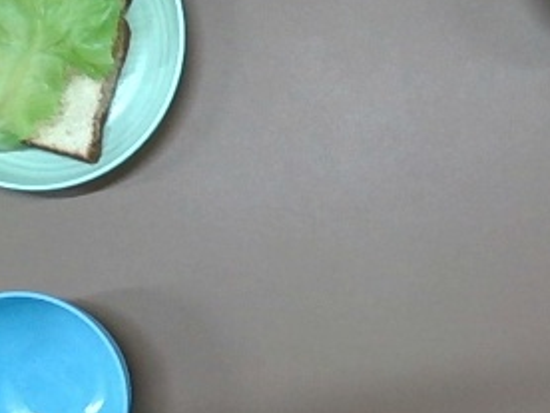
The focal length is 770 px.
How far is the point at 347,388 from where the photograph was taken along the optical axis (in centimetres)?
51.9

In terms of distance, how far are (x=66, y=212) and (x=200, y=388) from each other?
150 millimetres

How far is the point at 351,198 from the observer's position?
0.52 meters

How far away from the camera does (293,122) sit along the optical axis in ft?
1.74

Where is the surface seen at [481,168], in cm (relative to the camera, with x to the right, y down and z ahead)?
(13.9, -2.5, 51.4)

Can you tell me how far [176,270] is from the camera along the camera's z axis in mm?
536

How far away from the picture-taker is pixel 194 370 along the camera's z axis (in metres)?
0.53

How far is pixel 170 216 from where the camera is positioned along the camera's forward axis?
538 mm

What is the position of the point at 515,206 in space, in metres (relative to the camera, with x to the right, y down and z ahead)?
(0.162, 0.000, 0.510)

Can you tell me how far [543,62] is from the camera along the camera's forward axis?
20.16 inches

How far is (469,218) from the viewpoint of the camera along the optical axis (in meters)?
0.51

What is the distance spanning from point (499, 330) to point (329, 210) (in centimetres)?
14.1

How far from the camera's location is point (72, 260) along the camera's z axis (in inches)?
21.43

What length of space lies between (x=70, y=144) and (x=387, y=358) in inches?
9.94

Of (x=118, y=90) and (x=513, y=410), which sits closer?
(x=513, y=410)

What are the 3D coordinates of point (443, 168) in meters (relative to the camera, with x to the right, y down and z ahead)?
(0.114, -0.025, 0.517)

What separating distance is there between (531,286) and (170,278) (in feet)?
0.81

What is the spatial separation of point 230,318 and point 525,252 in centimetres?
20.5

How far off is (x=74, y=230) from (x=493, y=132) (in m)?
0.29
